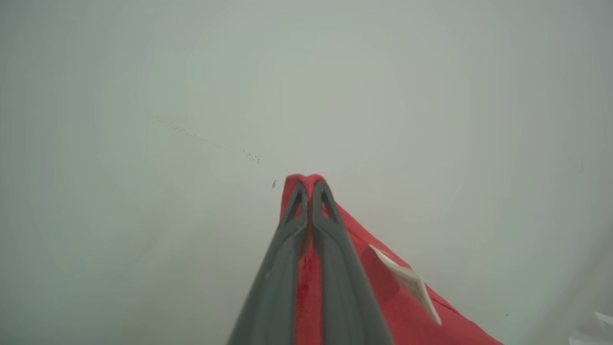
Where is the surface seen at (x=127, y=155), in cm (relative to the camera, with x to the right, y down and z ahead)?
(-18.4, -2.8, 22.9)

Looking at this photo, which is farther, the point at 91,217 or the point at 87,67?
the point at 91,217

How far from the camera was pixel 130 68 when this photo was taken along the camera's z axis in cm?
21.2

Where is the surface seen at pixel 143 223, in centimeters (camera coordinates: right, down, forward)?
(-18.0, 4.4, 24.8)

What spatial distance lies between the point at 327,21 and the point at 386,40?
0.074 metres

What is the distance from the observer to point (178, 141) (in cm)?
23.8

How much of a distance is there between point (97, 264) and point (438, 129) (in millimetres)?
447

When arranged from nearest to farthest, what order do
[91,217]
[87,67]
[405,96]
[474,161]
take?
[87,67]
[91,217]
[405,96]
[474,161]

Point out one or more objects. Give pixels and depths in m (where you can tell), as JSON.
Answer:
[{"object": "white label", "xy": [407, 281]}, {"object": "garment", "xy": [407, 316]}, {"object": "pale plain wall", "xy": [307, 86], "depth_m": 0.259}]

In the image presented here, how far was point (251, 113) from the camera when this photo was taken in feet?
0.822

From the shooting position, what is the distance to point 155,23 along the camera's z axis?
20.8cm

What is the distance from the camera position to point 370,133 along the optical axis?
29.2cm

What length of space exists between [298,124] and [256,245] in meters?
0.155

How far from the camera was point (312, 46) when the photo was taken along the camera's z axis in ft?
0.821

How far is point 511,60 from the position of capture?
31.9 cm

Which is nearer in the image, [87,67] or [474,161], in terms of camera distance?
[87,67]

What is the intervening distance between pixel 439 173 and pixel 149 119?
0.369m

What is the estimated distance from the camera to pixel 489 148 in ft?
1.150
